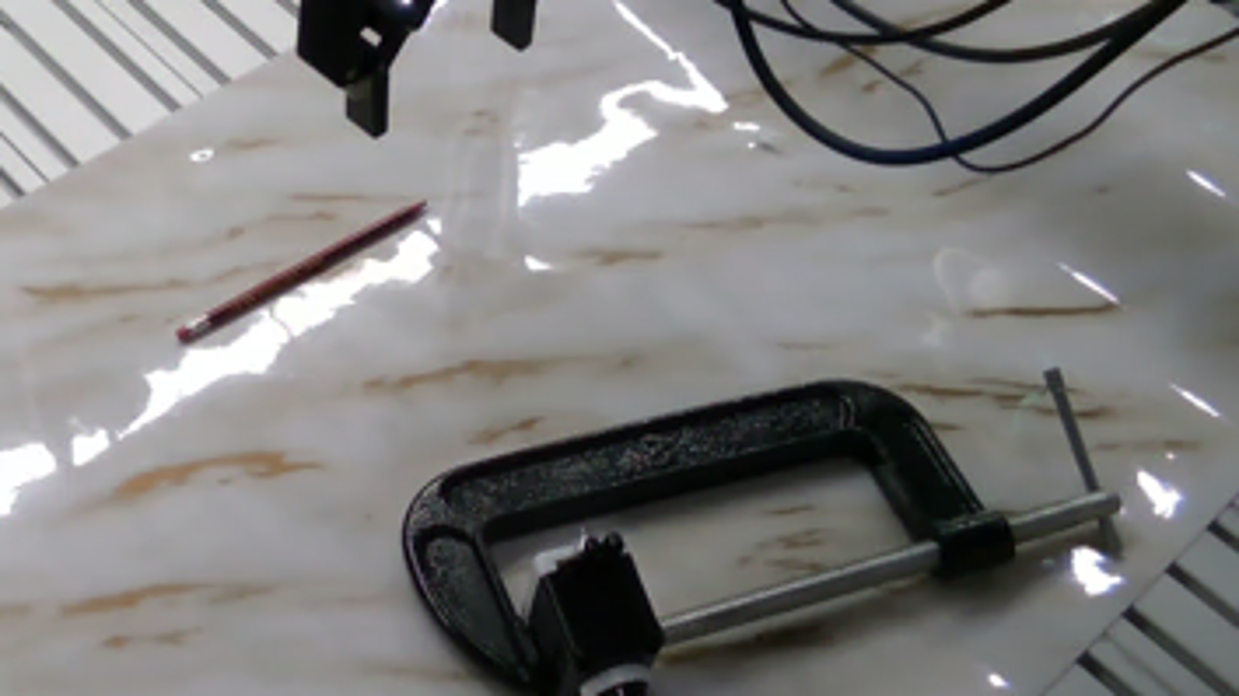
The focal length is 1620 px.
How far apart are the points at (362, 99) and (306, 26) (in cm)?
4.7
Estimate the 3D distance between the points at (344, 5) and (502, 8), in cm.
13.2
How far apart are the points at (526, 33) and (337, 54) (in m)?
0.126
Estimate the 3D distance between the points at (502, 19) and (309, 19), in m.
0.127
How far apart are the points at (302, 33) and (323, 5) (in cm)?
2.3
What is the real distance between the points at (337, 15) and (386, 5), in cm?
3.3
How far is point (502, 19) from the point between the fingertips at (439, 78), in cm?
4.5
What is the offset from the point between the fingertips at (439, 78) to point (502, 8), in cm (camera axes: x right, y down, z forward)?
3.0, -3.5, 1.0
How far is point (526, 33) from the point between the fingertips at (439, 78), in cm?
4.7
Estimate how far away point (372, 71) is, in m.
0.687
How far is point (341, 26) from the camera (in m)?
0.654
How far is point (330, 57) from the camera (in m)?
0.668
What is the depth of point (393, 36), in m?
0.682
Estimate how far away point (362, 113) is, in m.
0.710
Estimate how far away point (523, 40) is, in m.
0.756
